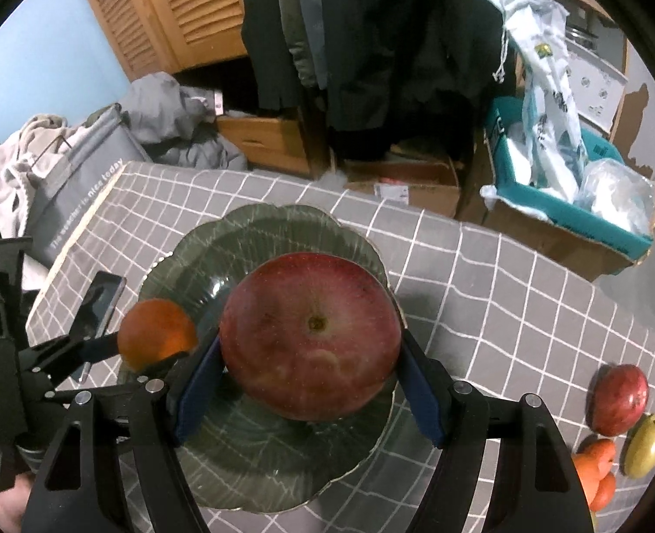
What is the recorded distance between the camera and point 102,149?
0.345 m

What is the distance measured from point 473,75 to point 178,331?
1.695 ft

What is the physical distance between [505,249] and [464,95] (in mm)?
317

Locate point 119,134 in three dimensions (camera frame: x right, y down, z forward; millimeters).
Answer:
(-407, -264, 365)

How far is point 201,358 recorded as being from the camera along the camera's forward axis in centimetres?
8.3

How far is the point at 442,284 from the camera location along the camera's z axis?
0.201 meters

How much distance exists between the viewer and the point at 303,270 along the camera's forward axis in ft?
0.319

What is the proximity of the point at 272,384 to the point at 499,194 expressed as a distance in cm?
38.5

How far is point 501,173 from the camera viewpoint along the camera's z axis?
0.319 m

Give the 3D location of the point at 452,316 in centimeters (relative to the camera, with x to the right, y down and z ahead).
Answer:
(9.5, 3.8, 18.6)

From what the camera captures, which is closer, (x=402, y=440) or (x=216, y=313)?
(x=402, y=440)

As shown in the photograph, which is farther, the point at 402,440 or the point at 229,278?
the point at 229,278

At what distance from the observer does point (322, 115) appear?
67.4 centimetres

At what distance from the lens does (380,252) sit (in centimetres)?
23.1

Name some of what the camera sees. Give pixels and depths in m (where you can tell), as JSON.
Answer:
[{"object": "orange", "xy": [157, 335], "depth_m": 0.155}, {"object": "big red apple", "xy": [310, 335], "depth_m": 0.086}, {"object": "yellow-green fruit", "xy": [646, 446]}]

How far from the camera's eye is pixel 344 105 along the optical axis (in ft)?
1.256

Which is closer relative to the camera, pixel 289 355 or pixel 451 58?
pixel 289 355
